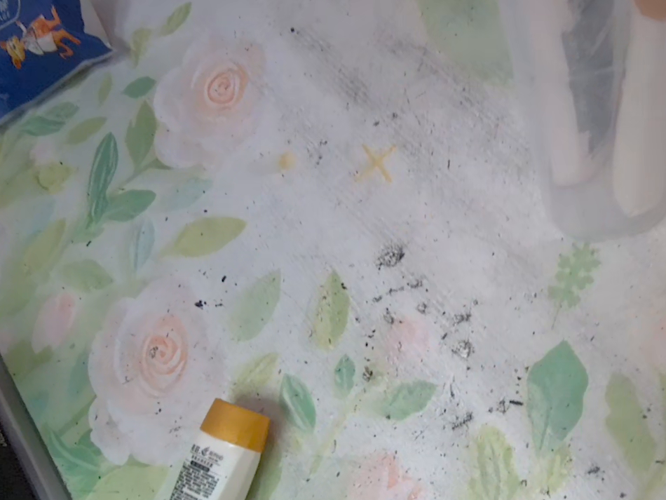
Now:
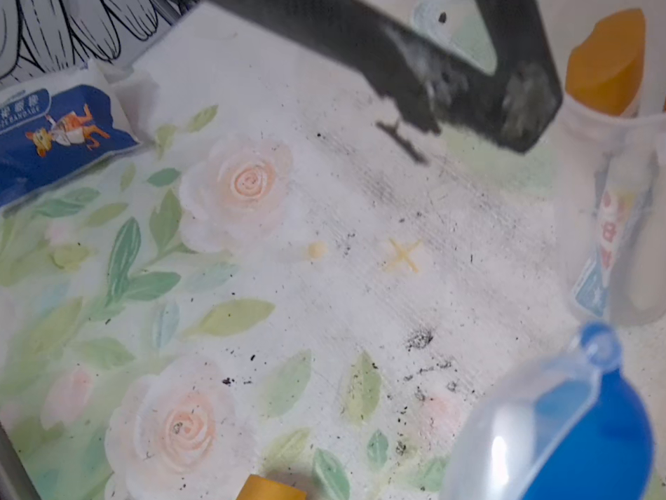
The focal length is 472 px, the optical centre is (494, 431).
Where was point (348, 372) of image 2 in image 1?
[316, 293]
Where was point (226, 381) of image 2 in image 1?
[199, 303]
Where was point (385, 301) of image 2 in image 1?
[356, 216]
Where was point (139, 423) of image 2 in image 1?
[118, 347]
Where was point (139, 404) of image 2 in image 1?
[118, 328]
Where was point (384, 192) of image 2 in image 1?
[358, 93]
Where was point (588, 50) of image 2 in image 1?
out of view
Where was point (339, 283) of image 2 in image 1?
[310, 197]
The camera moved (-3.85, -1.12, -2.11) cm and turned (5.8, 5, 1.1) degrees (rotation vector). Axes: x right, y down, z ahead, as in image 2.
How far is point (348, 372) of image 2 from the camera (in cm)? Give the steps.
Match in image 1: (316, 293)
Lens distortion: small, but non-square pixels can throw off triangulation
Depth by eye ~ 29.3 cm
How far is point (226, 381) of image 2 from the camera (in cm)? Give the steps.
Match in image 1: (199, 303)
Lens distortion: small, but non-square pixels can throw off triangulation
Depth by eye ~ 30.4 cm
